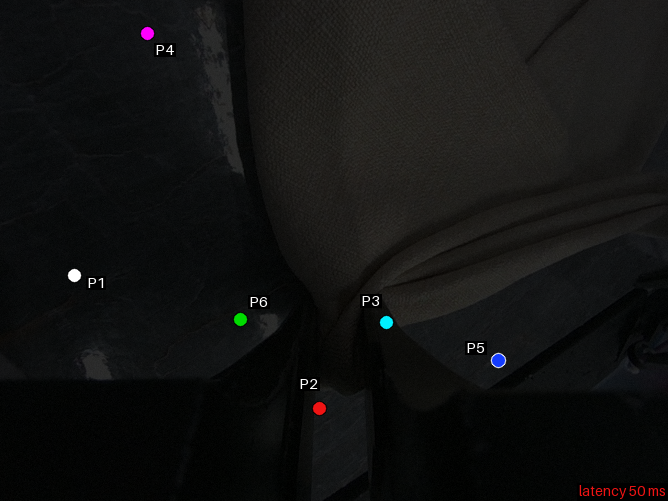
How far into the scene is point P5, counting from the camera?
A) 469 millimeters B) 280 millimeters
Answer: B
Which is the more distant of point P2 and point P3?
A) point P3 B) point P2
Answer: B
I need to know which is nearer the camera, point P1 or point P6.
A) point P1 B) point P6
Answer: A
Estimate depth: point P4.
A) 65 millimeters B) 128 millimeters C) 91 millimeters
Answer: C
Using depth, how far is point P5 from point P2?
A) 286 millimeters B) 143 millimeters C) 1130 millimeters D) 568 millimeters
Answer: B
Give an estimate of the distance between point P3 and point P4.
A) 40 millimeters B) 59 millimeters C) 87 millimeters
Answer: C
